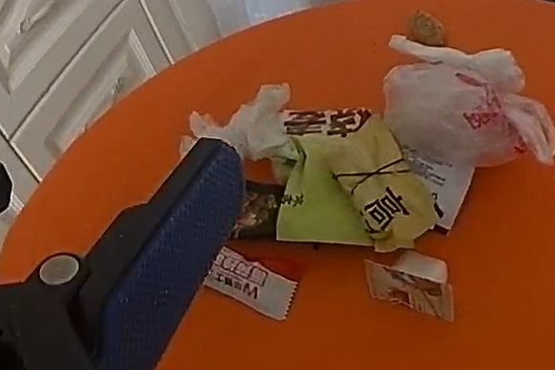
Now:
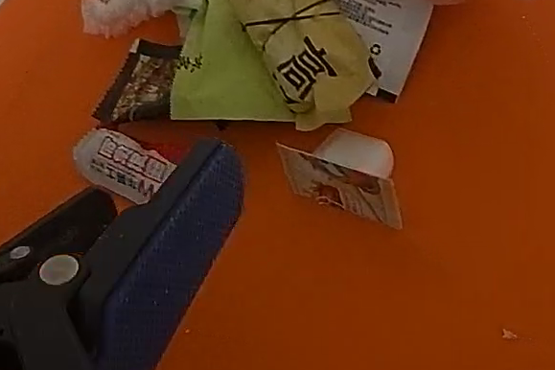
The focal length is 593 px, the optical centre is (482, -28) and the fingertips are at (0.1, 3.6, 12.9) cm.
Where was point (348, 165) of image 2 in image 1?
[419, 274]
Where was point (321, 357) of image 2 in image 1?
out of view
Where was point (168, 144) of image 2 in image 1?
[269, 257]
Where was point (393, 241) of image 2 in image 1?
[446, 330]
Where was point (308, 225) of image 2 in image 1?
[382, 319]
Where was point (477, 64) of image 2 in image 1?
[508, 209]
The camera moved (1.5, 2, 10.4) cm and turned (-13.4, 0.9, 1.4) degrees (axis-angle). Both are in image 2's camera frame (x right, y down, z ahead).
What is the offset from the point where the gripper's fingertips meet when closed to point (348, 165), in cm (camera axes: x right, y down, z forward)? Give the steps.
In image 1: (419, 274)
Lens distortion: large, but it mostly cancels out here
Corrected for the turn = (419, 274) rotated by (13.4, -0.9, -1.4) degrees = (420, 117)
Parallax in x = 420 - 348 = 72 px
Pixels from centre = 420 - 482 = -62 px
Depth = (focal length * move right - pixels from centre * move ahead) / parallax = (593 * 1.5 - (-62) * 10.4) / 72 = (889.5 - (-644.8)) / 72 = 1534.3 / 72 = 21.3 cm
Right of the camera ~ -5.1 cm
Down from the camera ~ 7.4 cm
From the fingertips = (right, down, depth) - fingertips = (-5.1, 7.4, 21.3) - (0.1, 3.6, 12.9) = (-5.2, 3.8, 8.4) cm
Between the fingers? no
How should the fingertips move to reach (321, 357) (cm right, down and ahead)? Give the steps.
In image 1: out of view, so can't triangulate
Depth by eye ~ 17.9 cm
Right of the camera ~ -5.9 cm
Down from the camera ~ 14.2 cm
From the fingertips = (right, down, depth) - fingertips = (-5.9, 14.2, 17.9) - (0.1, 3.6, 12.9) = (-6.0, 10.6, 5.0) cm
Between the fingers? no
